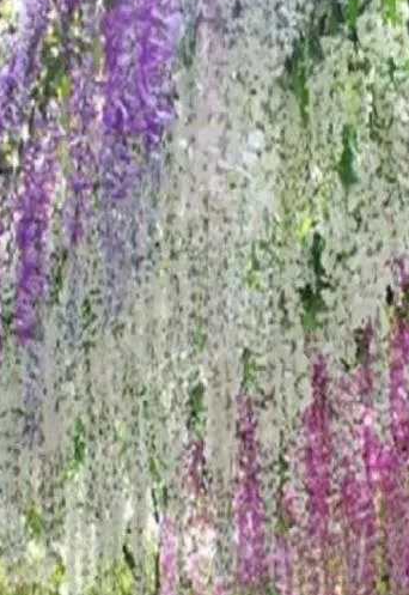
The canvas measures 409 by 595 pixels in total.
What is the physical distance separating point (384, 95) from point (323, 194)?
11.5 inches

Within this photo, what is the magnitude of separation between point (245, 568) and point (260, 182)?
1.37m

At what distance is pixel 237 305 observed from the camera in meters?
3.07

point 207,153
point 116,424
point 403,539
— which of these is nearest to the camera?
point 207,153

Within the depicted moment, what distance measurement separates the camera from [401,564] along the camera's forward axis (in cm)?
399

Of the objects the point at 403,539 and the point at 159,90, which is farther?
the point at 403,539

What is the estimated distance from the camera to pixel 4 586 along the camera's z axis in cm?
612

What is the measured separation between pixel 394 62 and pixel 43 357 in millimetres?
1082

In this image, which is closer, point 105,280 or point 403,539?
point 105,280

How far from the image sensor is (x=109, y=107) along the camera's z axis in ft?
9.47

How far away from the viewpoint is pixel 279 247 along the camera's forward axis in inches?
126

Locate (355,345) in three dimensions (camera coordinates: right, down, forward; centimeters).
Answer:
(36, 11, 346)

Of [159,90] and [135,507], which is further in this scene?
[135,507]

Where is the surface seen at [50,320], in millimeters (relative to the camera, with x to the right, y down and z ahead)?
(-353, 52, 3359)

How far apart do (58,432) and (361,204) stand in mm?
911

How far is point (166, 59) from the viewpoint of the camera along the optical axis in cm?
279

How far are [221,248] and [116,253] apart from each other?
227 mm

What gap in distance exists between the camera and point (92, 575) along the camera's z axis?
3.51 meters

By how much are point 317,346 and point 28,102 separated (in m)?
0.87

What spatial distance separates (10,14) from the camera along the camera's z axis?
311 centimetres

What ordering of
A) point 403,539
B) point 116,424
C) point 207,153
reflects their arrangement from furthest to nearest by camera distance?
point 403,539 → point 116,424 → point 207,153

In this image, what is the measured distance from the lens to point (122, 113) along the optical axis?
9.43 feet

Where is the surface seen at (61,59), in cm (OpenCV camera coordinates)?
(-29, -49, 300)
